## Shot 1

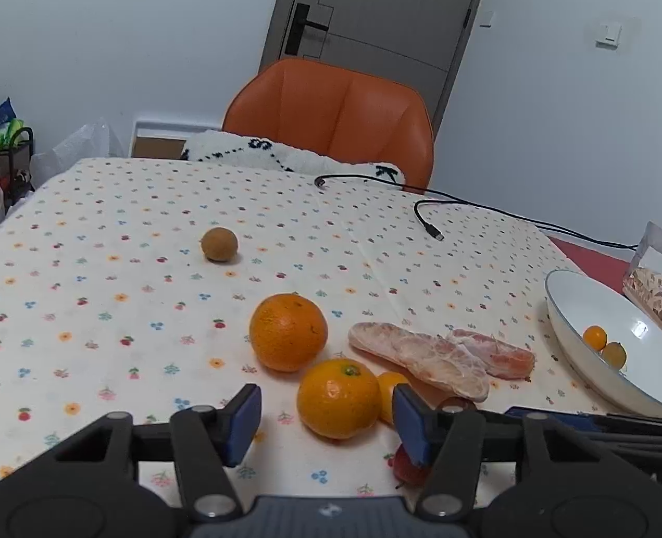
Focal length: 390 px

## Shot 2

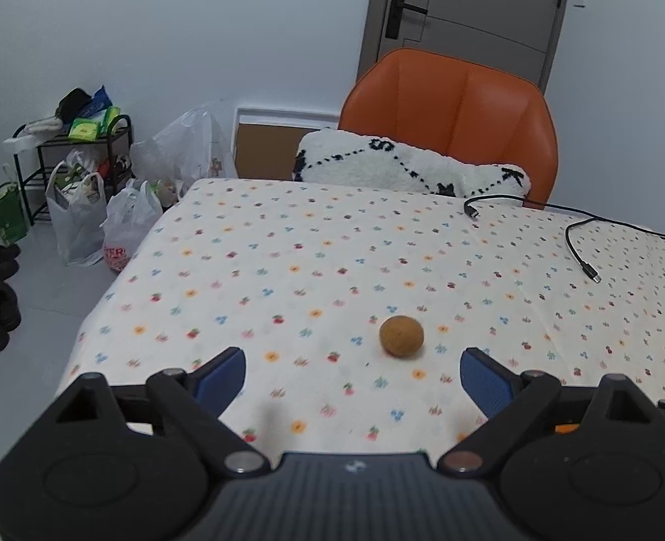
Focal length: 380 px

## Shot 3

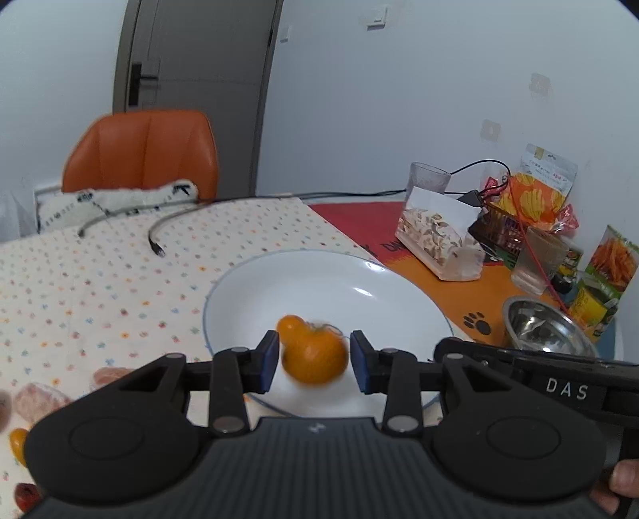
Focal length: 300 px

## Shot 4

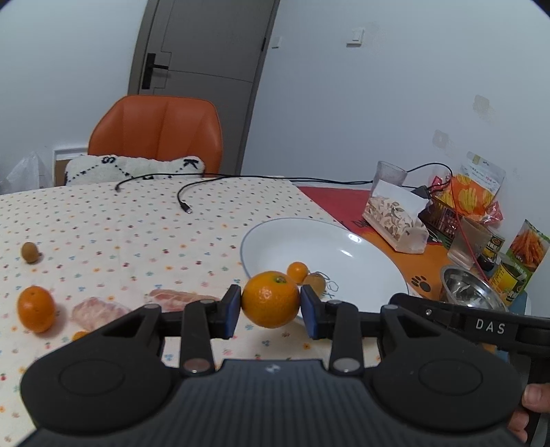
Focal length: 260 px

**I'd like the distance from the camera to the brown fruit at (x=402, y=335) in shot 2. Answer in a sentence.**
It's about 8.7 inches away.

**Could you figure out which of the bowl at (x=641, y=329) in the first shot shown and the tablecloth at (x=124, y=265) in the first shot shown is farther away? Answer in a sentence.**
The bowl sits farther back.

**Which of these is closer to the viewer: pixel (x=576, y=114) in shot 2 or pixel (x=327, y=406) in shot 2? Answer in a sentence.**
Pixel (x=327, y=406) in shot 2 sits closer.

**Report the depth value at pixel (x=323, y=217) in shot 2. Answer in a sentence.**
The depth is 14.1 inches.

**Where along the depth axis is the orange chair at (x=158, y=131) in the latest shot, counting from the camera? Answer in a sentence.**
It's 30.7 inches away.

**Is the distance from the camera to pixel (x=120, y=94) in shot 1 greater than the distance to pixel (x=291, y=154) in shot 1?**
Yep

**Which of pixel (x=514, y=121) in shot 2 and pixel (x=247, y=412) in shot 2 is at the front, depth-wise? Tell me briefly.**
Pixel (x=247, y=412) in shot 2.

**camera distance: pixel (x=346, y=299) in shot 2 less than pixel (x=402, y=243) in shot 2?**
Yep

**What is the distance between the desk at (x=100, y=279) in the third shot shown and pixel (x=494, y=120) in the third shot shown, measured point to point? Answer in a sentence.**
I'd say 35.3 inches.

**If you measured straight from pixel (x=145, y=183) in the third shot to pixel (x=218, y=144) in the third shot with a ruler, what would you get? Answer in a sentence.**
It comes to 37.6 inches.

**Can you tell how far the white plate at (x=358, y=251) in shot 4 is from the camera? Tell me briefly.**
Depth: 13.9 inches.

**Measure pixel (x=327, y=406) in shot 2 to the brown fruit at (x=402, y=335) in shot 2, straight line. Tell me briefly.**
Roughly 2.4 inches.

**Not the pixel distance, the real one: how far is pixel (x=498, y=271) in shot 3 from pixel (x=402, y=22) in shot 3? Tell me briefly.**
Roughly 35.4 inches in a straight line.

